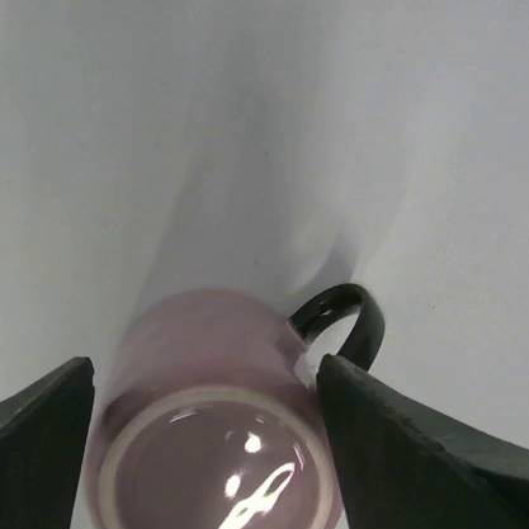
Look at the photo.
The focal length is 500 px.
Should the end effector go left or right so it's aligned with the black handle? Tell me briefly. I'd say right.
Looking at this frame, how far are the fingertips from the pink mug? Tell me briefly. Around 36 mm, I'd say.
